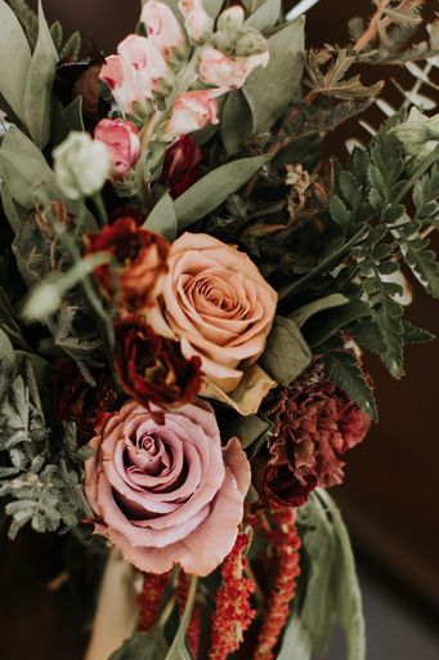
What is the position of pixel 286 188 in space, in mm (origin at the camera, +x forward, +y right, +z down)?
(791, 37, -79)

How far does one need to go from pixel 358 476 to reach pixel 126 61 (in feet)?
4.08

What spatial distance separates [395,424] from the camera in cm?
184

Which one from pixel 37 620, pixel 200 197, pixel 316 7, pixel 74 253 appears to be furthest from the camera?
pixel 316 7

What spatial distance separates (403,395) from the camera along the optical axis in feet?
6.00

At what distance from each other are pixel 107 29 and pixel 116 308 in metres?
1.69

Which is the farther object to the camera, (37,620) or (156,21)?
(37,620)

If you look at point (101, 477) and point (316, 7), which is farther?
point (316, 7)

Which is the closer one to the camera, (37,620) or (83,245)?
(83,245)

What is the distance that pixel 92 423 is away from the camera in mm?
729

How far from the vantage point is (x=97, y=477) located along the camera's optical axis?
700 mm

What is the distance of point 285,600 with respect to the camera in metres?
0.82

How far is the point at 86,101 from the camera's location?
0.74m

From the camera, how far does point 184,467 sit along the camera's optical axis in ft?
2.29

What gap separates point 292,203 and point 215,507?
0.16 metres

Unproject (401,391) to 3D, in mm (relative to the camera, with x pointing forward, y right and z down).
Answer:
(1826, 234, 79)

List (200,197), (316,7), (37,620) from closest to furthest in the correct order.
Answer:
(200,197) < (37,620) < (316,7)

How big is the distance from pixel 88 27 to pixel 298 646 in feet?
5.30

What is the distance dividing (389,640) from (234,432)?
1.80 meters

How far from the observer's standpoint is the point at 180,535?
686 mm

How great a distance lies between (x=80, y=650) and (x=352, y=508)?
89cm

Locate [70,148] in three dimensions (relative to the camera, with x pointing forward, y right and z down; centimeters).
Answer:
(59, -6, -8)

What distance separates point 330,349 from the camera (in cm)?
75
